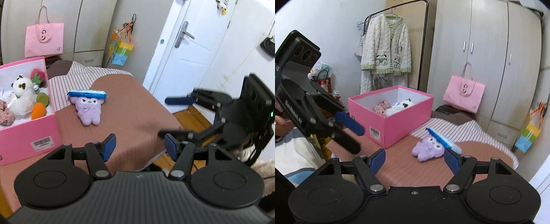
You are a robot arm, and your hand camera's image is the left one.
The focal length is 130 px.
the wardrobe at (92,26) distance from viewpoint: 37.5 in
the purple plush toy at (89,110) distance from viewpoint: 12.3 in
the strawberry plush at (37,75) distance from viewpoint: 12.1 in
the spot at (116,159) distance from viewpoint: 11.1 in
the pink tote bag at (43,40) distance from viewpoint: 25.2 in
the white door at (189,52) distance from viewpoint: 38.0 in
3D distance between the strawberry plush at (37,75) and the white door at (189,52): 41.8 in
